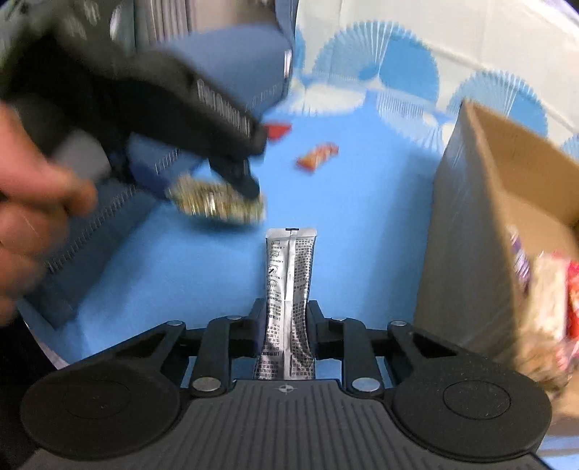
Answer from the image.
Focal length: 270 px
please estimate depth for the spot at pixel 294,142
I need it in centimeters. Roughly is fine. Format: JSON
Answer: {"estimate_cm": 39}
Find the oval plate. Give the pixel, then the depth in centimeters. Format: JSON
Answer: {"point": null, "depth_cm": null}
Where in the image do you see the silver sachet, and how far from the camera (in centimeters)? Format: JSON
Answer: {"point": [288, 289], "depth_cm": 14}
